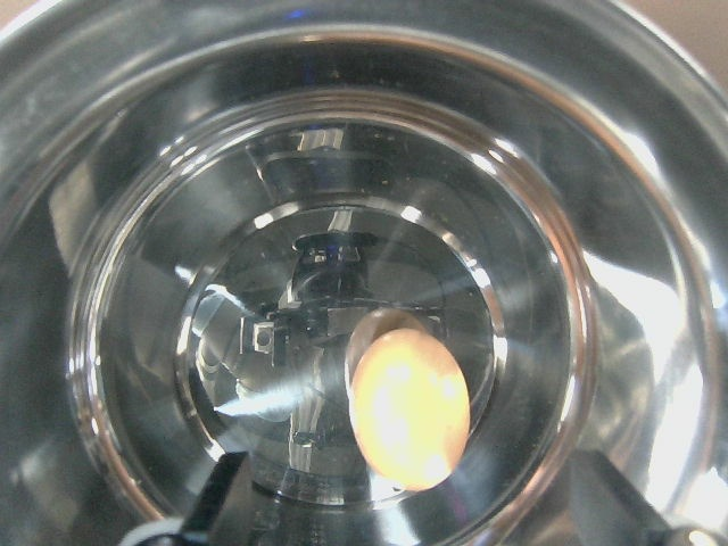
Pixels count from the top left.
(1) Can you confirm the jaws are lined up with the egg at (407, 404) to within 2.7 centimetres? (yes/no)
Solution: Yes
